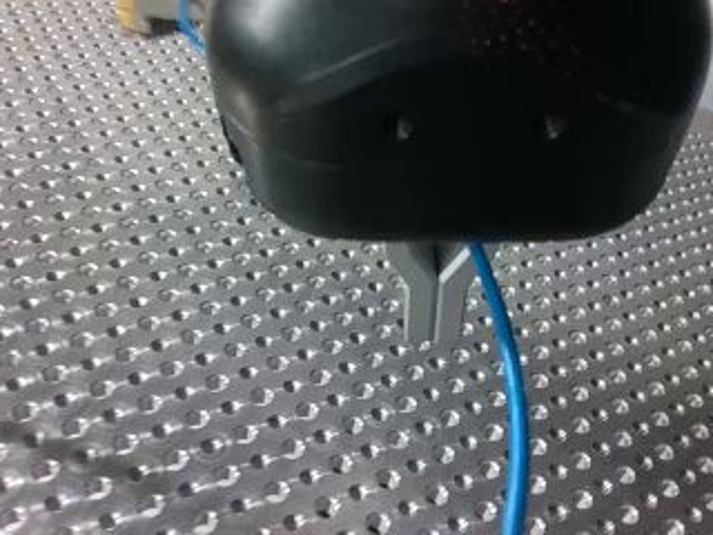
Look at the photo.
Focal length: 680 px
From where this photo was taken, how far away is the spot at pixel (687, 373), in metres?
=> 0.353 metres
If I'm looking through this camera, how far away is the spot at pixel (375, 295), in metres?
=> 0.350 metres
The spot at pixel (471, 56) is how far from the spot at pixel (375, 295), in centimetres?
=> 27.9 centimetres
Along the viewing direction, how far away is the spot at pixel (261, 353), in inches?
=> 12.1 inches
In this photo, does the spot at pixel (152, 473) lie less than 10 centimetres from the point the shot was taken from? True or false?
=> false
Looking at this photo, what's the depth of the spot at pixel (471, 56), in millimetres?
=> 74 millimetres
